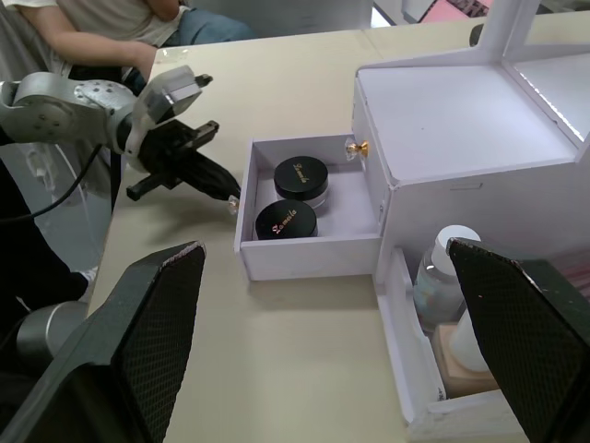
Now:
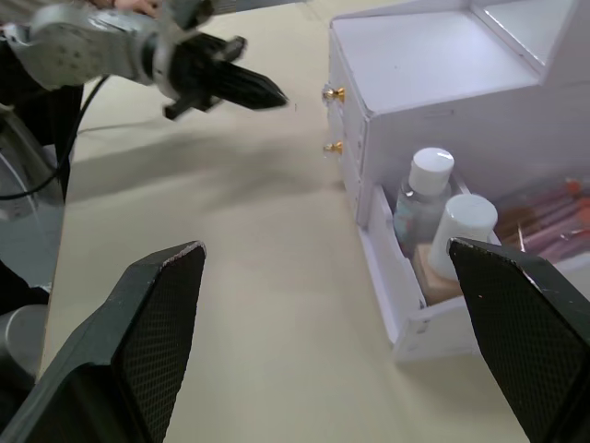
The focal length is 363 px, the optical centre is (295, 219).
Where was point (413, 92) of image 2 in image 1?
[440, 161]
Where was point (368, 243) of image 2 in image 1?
[385, 305]
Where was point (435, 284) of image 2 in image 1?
[456, 374]
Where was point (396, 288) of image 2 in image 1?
[413, 365]
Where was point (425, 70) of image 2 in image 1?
[454, 135]
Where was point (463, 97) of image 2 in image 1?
[493, 171]
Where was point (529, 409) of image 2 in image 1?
on the gripper
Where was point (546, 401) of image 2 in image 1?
on the gripper
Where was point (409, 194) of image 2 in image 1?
[430, 267]
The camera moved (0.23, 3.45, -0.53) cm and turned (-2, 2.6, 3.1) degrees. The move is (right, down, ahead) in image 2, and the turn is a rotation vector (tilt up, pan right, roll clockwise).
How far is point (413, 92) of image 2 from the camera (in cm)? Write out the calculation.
In image 1: (440, 161)
Lens distortion: small
Without the rotation = (440, 161) rotated by (2, -2.6, -3.1) degrees = (418, 142)
Disparity in y = 142 - 92 = 50 px
Pixels from centre = 142 - 219 = -77 px
Depth = (focal length · move down - pixels from centre · move ahead) / disparity = (363 · 3.45 - (-77) · (-0.53)) / 50 = (1252.35 - 40.81) / 50 = 1211.54 / 50 = 24.2 cm
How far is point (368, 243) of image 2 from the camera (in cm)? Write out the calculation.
In image 1: (385, 305)
Lens distortion: small
Without the rotation = (385, 305) rotated by (2, -2.6, -3.1) degrees = (371, 286)
Disparity in y = 286 - 243 = 43 px
Pixels from centre = 286 - 219 = 67 px
Depth = (focal length · move down - pixels from centre · move ahead) / disparity = (363 · 3.45 - 67 · (-0.53)) / 43 = (1252.35 - (-35.51)) / 43 = 1287.86 / 43 = 30.0 cm
